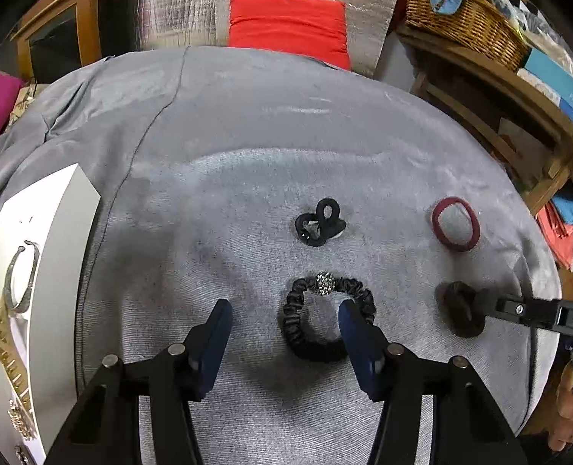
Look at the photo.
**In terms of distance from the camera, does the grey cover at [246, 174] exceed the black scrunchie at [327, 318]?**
yes

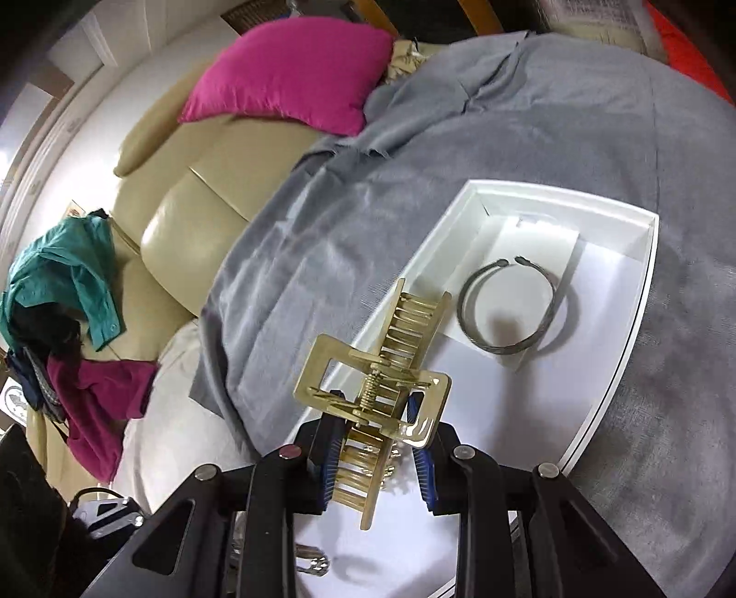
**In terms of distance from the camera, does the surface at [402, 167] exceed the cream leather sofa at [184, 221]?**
no

